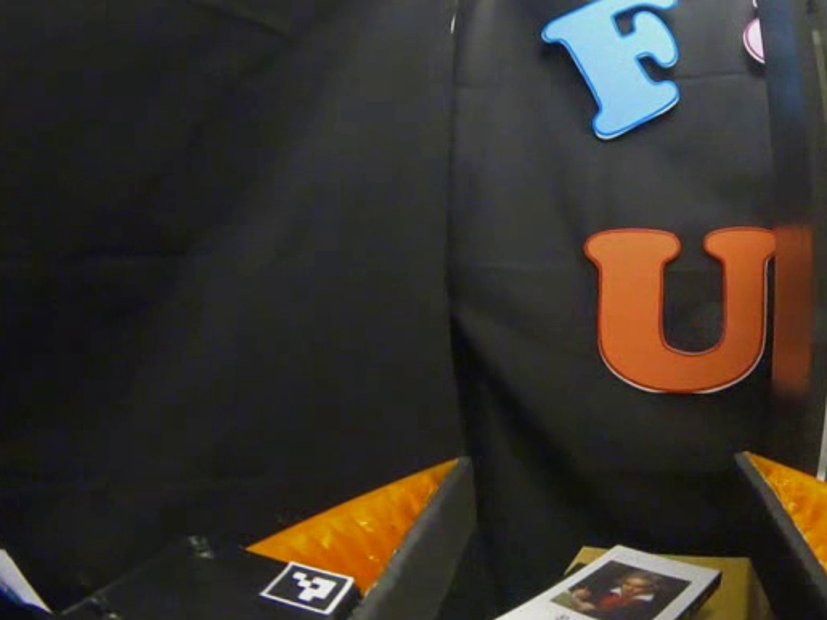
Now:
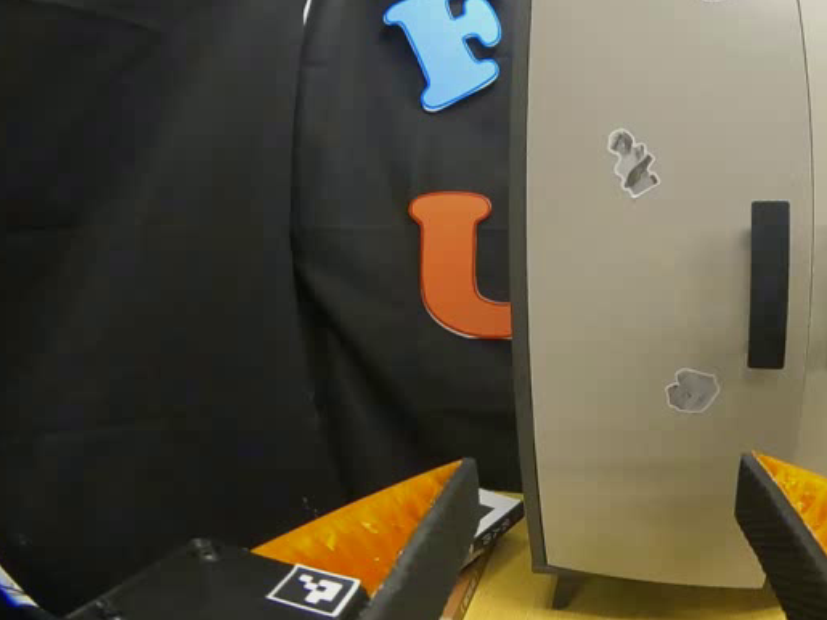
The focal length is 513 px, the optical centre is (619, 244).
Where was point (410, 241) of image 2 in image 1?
[585, 284]
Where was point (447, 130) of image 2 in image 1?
[625, 161]
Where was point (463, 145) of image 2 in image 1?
[644, 177]
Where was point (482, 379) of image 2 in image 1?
[664, 439]
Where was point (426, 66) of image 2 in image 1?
[595, 88]
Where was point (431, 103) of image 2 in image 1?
[604, 130]
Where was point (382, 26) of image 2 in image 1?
[541, 44]
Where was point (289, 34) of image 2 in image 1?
[436, 49]
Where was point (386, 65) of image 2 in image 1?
[548, 87]
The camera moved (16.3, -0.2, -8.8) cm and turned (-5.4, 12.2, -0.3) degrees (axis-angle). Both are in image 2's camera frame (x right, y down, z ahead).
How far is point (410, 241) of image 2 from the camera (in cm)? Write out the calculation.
In image 1: (585, 284)
Lens distortion: too large to triangulate
Depth by eye ≈ 92.3 cm
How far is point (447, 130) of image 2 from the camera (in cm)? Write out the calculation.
In image 1: (625, 161)
Lens distortion: too large to triangulate
Depth by eye ≈ 94.3 cm
